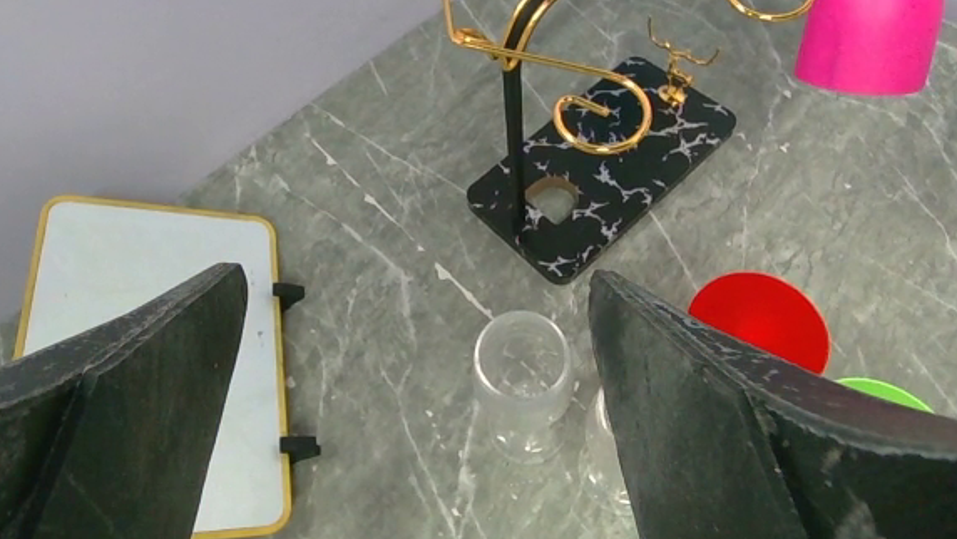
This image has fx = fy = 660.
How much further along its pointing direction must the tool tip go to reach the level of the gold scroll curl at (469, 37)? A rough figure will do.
0.26 m
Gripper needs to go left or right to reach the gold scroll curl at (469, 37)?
right
